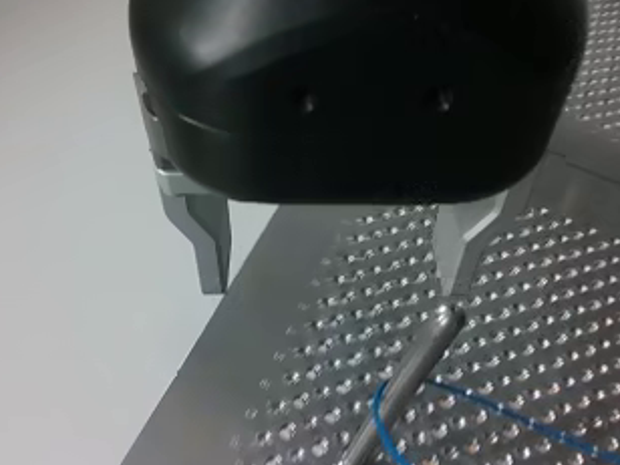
Could you estimate how far the upright post at 415,363 is from the camera, in centimeters? Reply in plain English.
The upright post at 415,363 appears at a camera distance of 24.1 centimetres.

If I'm looking through this camera, how far away is the spot at 170,240, in centimeters? Reply in plain English.
The distance from the camera to the spot at 170,240 is 41.8 centimetres.

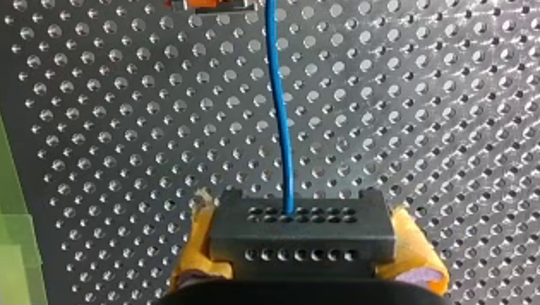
Could you estimate how far the spot at 172,211 is from the camera, in centimeters? Reply in plain English.
The spot at 172,211 appears at a camera distance of 41.7 centimetres.

If I'm looking through this camera, how far away is the spot at 98,173, in centimeters? Reply in plain English.
The distance from the camera to the spot at 98,173 is 41.1 centimetres.

